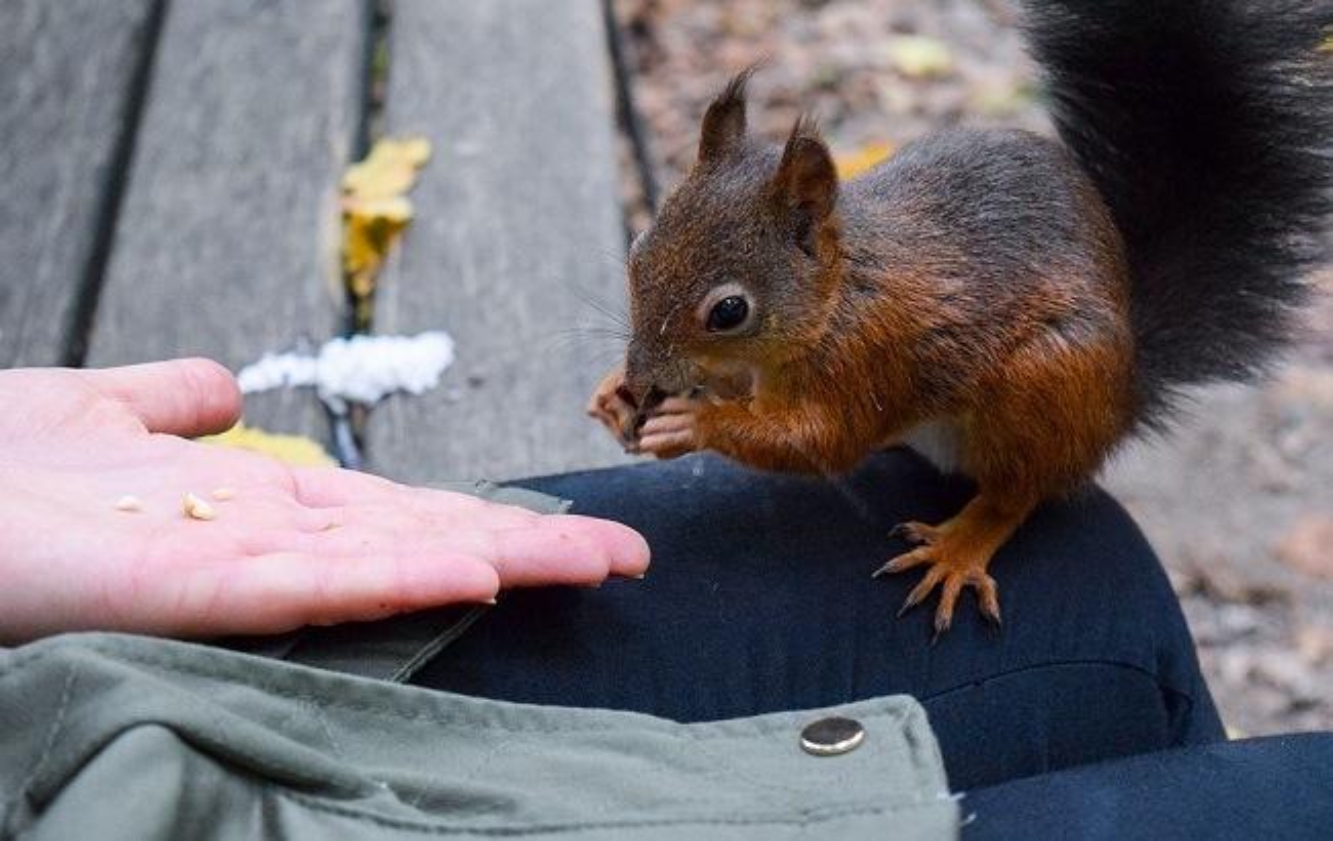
**How far away does the fallen leaf at <376, 212> sit from the point where this was shot in centimetres? Leave out the unit.**
80.0

